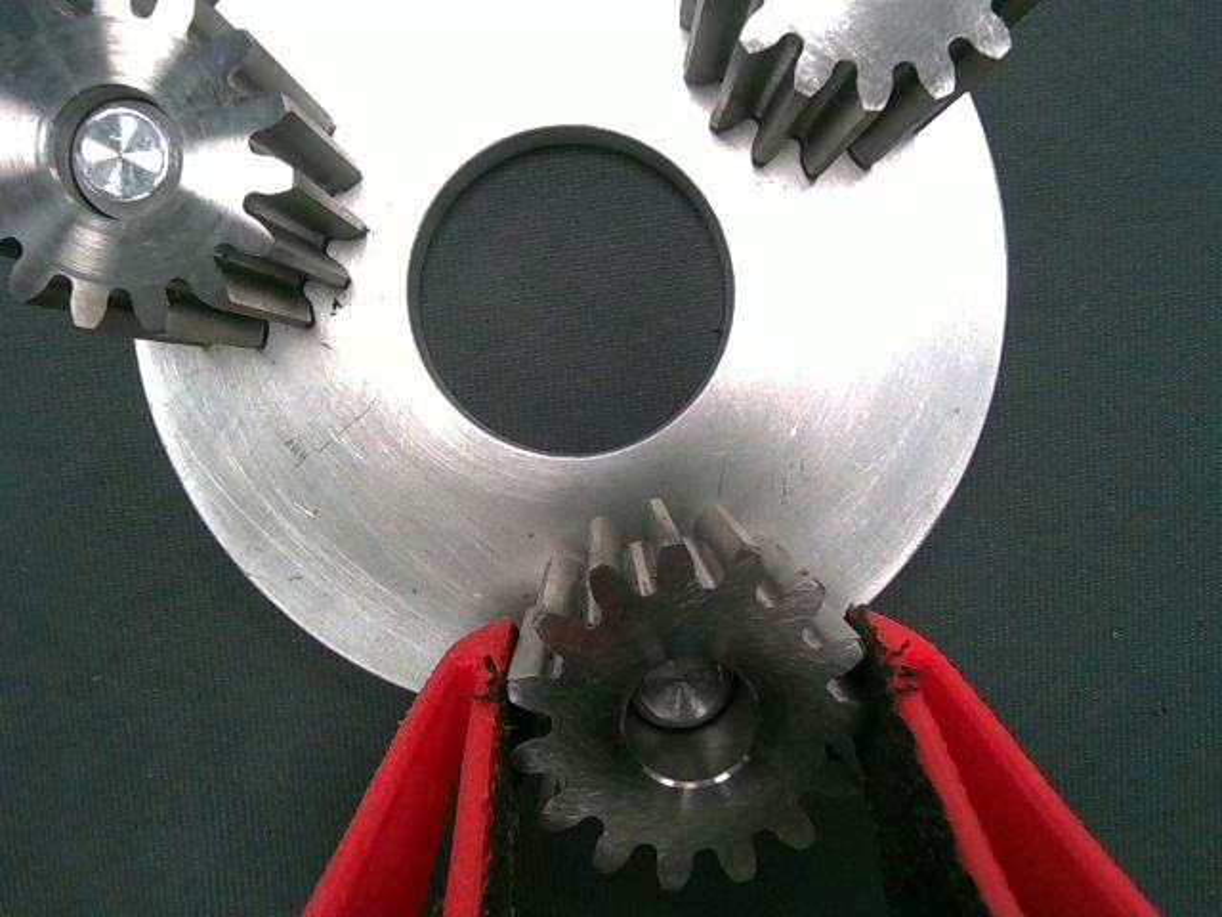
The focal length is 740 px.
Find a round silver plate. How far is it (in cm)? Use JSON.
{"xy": [396, 526], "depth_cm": 11.4}
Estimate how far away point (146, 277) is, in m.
0.083
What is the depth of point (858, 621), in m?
0.090
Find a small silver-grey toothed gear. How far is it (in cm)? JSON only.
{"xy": [833, 75], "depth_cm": 8.8}
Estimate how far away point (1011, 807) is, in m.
0.067
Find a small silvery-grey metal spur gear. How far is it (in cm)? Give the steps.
Pixel: (732, 629)
Edge pixels: (509, 681), (858, 711)
Apparent span = √((858 − 509)² + (711 − 681)²) = 350 px
True span ≈ 3.9 cm
Depth = focal length × true span / apparent span = 740 × 3.9 / 350 = 8.2 cm
